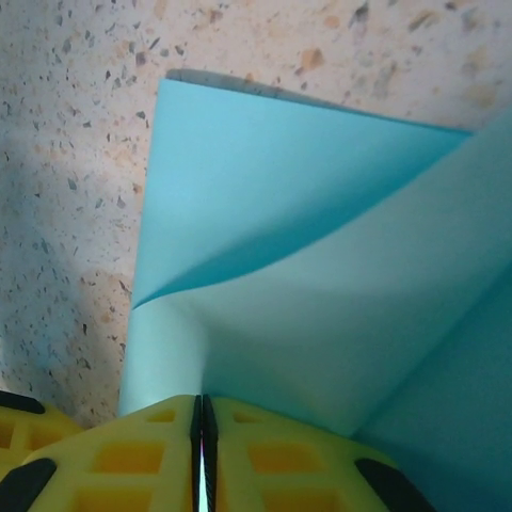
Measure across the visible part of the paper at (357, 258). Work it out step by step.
Physical size ~ 6.9 cm
Edge pixels: (141, 231), (500, 276)
Apparent size = sqrt((500 - 141)**2 + (276 - 231)**2) = 362 px
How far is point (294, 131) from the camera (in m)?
0.069
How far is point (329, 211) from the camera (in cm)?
6.6
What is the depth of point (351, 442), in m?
0.066
